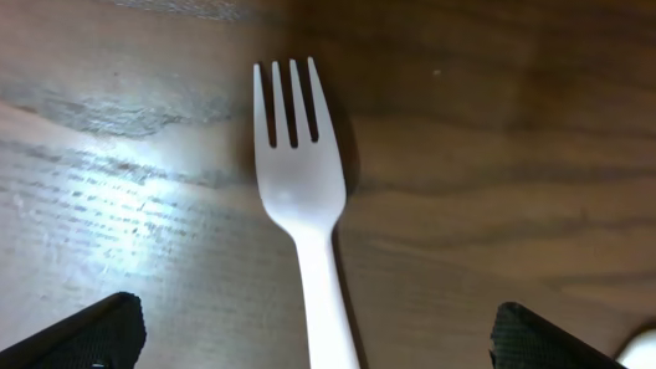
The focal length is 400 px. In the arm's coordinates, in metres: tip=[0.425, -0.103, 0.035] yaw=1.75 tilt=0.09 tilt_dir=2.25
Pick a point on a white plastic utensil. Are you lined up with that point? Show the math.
White plastic utensil: at (654, 357)
Spot straight below the gripper: (305, 238)
Error right in the picture ≈ 0.141 m
Error up in the picture ≈ -0.058 m
Picture right, in the arm's axes = (cos(yaw), sin(yaw)) = (cos(1.75), sin(1.75)) = (-0.178, 0.984)
Picture up, in the arm's axes = (-sin(yaw), cos(yaw)) = (-0.984, -0.178)
Move = error right × picture right + error up × picture up = 0.141 × (-0.178, 0.984) + (-0.058) × (-0.984, -0.178) = (0.032, 0.149) m
Target = tip + move = (0.425, -0.103) + (0.032, 0.149) = (0.457, 0.046) m
Distance to move = √(0.032² + 0.149²) = 0.152 m
Lined up (within 0.02 m)? 0.152 ≥ 0.02, so no
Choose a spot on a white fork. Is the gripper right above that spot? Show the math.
White fork: at (300, 172)
Spot straight below the gripper: (305, 238)
Error right in the picture ≈ -0.002 m
Error up in the picture ≈ 0.025 m
Picture right, in the arm's axes = (cos(yaw), sin(yaw)) = (cos(1.75), sin(1.75)) = (-0.178, 0.984)
Picture up, in the arm's axes = (-sin(yaw), cos(yaw)) = (-0.984, -0.178)
Move = error right × picture right + error up × picture up = -0.002 × (-0.178, 0.984) + 0.025 × (-0.984, -0.178) = (-0.024, -0.006) m
Target = tip + move = (0.425, -0.103) + (-0.024, -0.006) = (0.401, -0.109) m
Distance to move = √((-0.024)² + (-0.006)²) = 0.025 m
Lined up (within 0.02 m)? 0.025 ≥ 0.02, so no
